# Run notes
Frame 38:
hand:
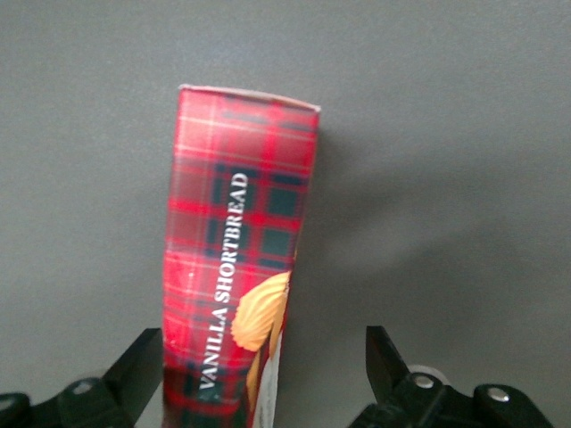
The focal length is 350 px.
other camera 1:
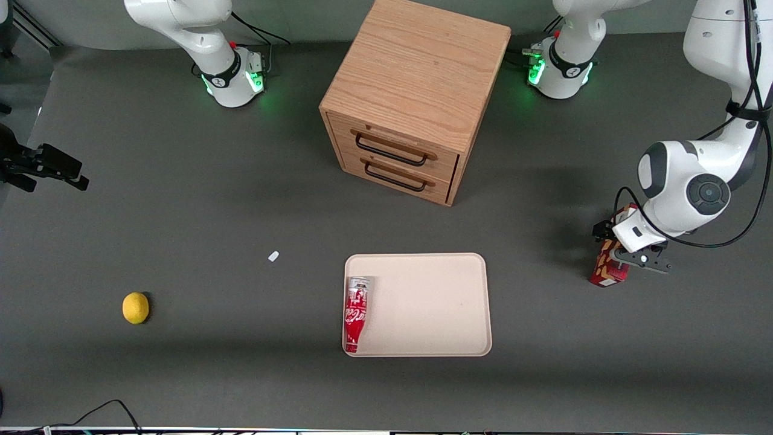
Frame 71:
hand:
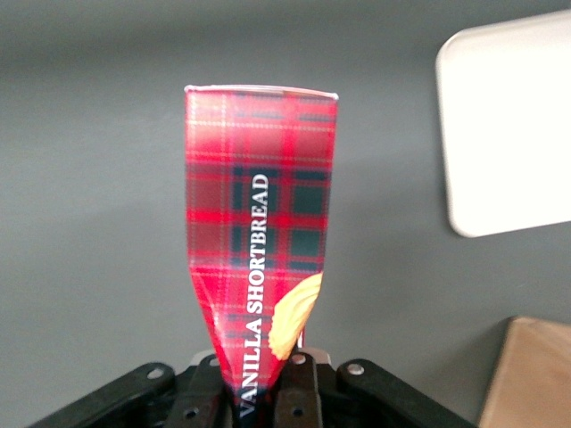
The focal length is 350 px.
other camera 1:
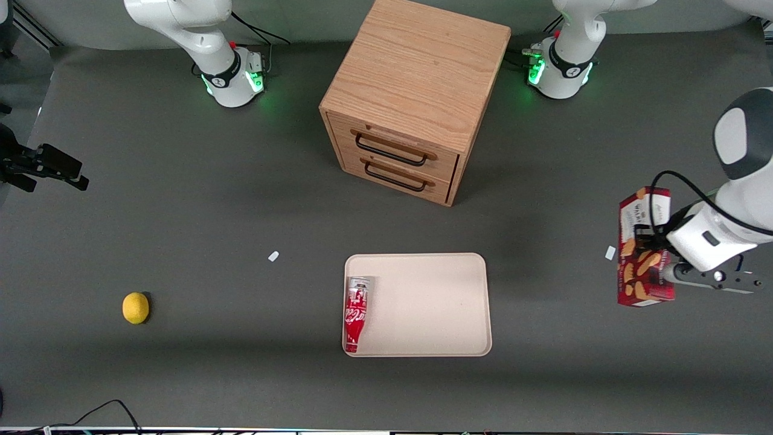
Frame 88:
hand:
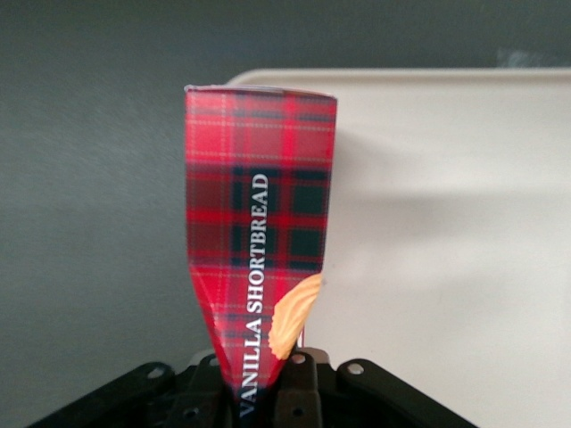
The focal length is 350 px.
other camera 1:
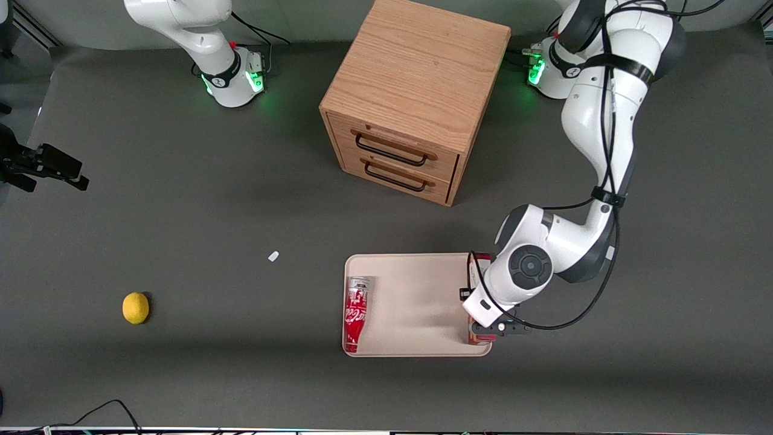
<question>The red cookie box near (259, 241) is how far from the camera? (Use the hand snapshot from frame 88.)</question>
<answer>approximately 8.9 cm</answer>
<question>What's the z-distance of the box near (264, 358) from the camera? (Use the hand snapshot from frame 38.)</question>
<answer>approximately 11.2 cm</answer>
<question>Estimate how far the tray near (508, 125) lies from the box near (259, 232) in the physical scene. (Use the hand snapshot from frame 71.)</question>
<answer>approximately 48.6 cm</answer>
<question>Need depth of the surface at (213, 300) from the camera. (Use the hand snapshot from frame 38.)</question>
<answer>approximately 10.1 cm</answer>
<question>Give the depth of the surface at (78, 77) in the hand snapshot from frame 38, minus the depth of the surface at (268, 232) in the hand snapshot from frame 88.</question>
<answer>10.1 cm</answer>
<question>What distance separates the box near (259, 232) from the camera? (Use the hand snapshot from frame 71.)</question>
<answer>approximately 9.2 cm</answer>
